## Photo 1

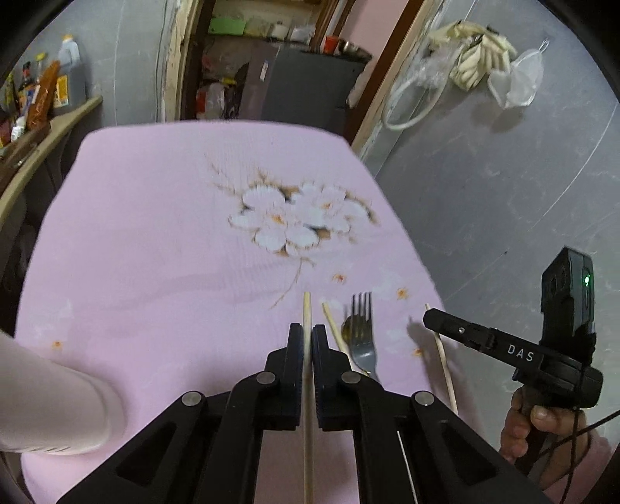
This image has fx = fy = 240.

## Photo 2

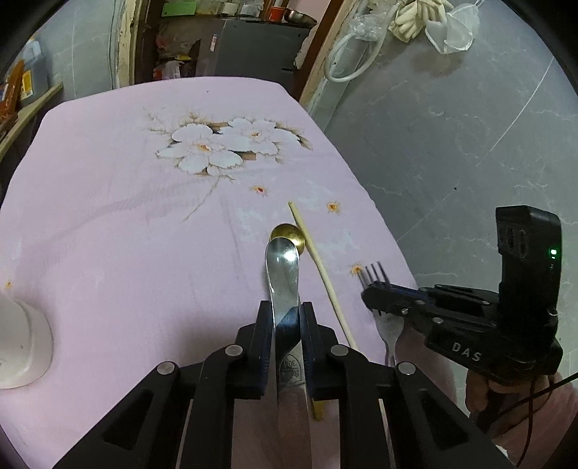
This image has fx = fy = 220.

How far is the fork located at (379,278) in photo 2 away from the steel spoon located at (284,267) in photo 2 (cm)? 9.5 cm
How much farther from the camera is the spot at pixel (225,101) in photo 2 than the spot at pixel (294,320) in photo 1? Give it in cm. 8.7 cm
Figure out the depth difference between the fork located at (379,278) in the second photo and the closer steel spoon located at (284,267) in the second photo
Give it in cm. 3.9 cm
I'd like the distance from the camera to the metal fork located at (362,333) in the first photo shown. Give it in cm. 19.8 cm
